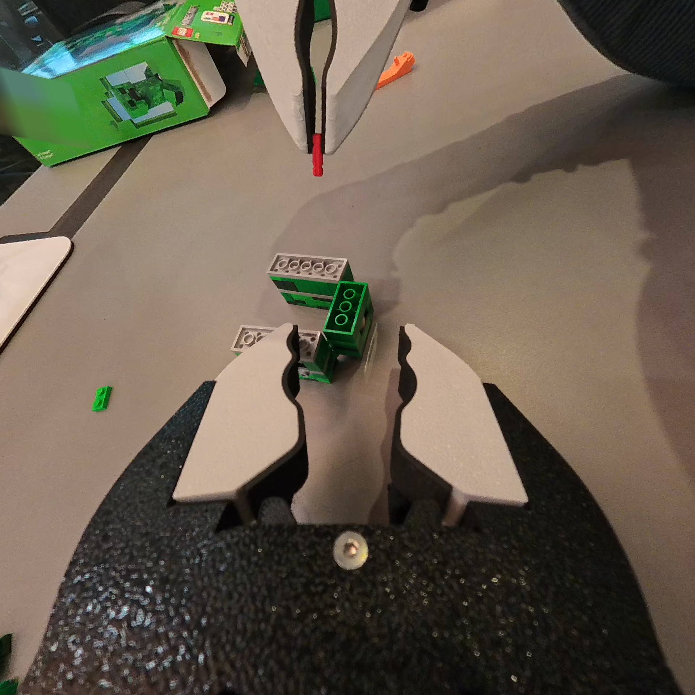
1. I'd like to know which is nearer the camera: the orange brick separator @ (396, 70) or the red pin @ (317, 156).
red pin
2. From the camera's point of view, which is nearer: the green lego box @ (112, 98) or the single green plate @ (101, 399)?
single green plate
3. Is the spot at (341, 0) at a shallower depth than the spot at (528, 387)?
Yes
4. Checking: how far is the green lego box @ (112, 98) from the red pin @ (317, 156), in mm?
424
